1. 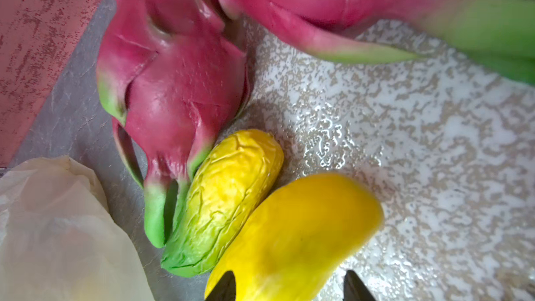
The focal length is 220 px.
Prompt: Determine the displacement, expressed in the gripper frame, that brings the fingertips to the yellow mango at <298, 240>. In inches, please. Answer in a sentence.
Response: For the jaws to reach the yellow mango at <298, 240>, they need to travel 0.2 in right, 0.3 in up and 0.7 in forward.

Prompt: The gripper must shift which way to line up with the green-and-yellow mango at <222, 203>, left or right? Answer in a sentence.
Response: To line up with the green-and-yellow mango at <222, 203>, the gripper must shift left.

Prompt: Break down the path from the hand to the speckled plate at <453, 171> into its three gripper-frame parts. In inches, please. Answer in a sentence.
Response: Expressed in the hand's own frame, the displacement to the speckled plate at <453, 171> is 3.4 in right, 1.2 in up and 1.6 in forward.

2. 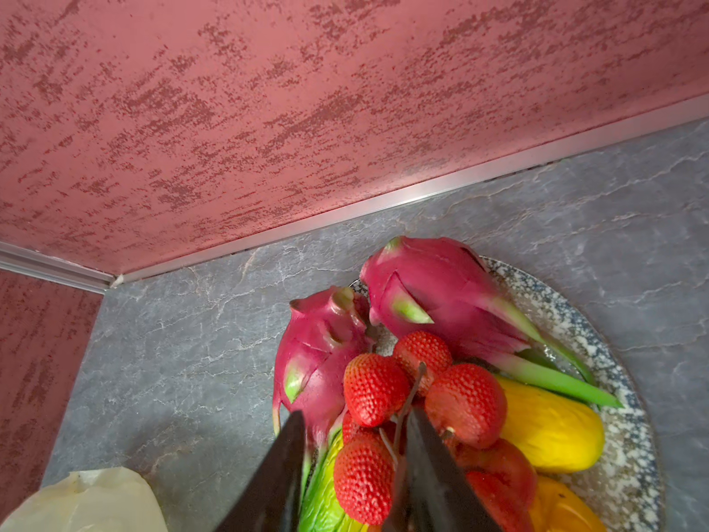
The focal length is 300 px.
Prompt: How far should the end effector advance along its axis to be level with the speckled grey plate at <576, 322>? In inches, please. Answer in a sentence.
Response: Depth-wise, along the approach, the speckled grey plate at <576, 322> lies in front of the fingers by 4.5 in.

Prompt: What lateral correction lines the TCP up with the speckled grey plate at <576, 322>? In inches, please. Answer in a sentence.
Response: The off-center distance of the speckled grey plate at <576, 322> from the gripper centerline is 6.4 in right.

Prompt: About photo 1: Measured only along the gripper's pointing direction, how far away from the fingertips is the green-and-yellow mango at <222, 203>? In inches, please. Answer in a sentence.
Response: The approach depth from the fingertips to the green-and-yellow mango at <222, 203> is about 1.9 in.

